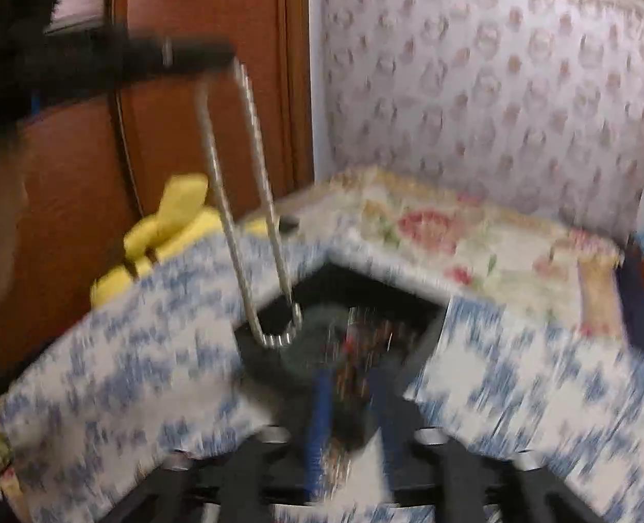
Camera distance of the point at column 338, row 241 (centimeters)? 89.9 centimeters.
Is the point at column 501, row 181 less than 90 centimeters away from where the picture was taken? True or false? False
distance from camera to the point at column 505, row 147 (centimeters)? Approximately 163.4 centimeters.
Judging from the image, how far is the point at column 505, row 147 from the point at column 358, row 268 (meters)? 1.862 meters or so.
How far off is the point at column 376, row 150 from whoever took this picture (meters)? Depth: 2.134 meters.
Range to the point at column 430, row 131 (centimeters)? 185.6 centimeters.
